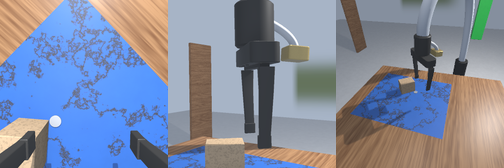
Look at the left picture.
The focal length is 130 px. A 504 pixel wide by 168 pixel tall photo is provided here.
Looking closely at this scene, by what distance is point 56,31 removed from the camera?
7.98 inches

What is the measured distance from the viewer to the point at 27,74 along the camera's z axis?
0.207 meters

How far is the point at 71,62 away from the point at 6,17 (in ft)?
0.407

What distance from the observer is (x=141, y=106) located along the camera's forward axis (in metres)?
0.214

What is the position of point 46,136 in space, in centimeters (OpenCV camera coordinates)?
(-6.0, 8.4, 20.4)

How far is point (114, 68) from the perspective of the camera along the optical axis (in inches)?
8.20

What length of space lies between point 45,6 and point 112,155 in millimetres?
270

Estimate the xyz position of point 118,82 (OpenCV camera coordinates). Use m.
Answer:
(0.057, -0.002, 0.210)

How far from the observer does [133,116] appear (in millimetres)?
215

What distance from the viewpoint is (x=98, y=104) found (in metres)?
0.212

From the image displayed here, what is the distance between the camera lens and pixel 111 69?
208 millimetres

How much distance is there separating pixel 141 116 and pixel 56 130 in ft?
0.481

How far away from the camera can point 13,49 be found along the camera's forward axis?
20.4 cm

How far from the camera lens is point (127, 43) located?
0.206 meters

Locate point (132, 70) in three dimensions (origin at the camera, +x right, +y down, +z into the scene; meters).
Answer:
(0.080, -0.022, 0.209)

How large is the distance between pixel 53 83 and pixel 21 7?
0.129m
